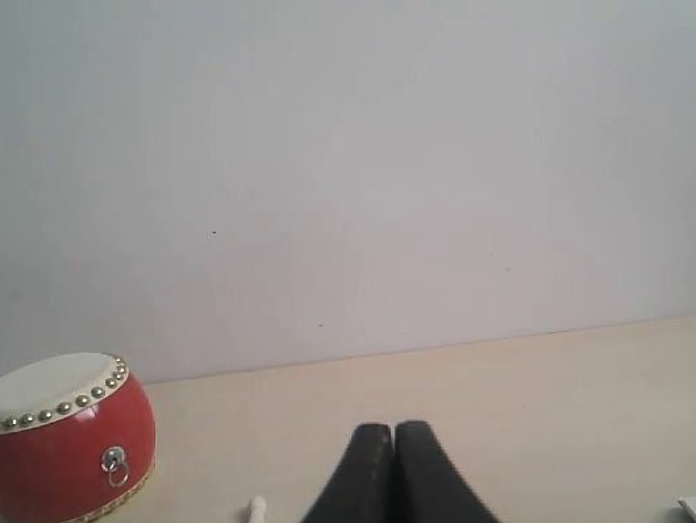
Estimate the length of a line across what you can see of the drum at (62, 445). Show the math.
True size ≈ 14.2 cm
Edges: (35, 362), (88, 522)
Size in the image = sqrt((88 - 35)^2 + (522 - 362)^2) = 169 px
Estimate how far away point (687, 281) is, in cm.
68.1
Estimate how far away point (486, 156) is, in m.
0.632
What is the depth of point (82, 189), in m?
0.648
